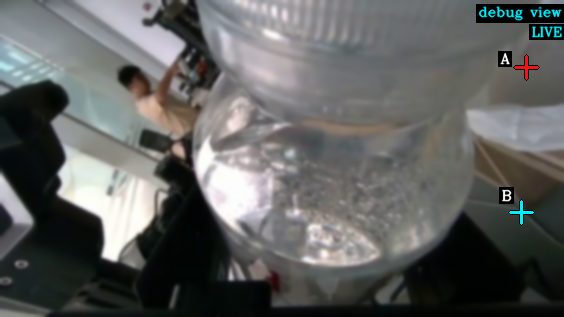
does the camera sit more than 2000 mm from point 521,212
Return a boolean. false
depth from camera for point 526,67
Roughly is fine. 512 mm
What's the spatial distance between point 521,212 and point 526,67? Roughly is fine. 597 mm
